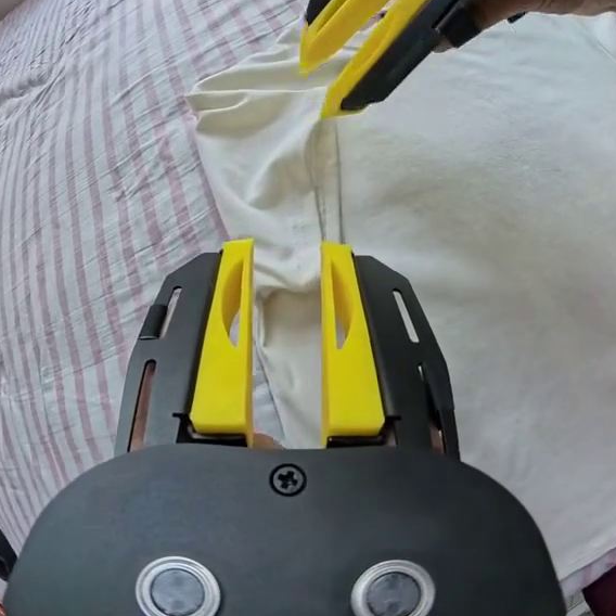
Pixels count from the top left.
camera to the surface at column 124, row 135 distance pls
about 0.305 meters
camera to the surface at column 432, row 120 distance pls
about 0.239 meters
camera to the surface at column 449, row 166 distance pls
about 0.236 meters
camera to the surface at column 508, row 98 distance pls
about 0.223 meters
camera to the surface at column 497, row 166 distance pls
about 0.227 meters
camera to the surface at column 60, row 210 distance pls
about 0.314 meters
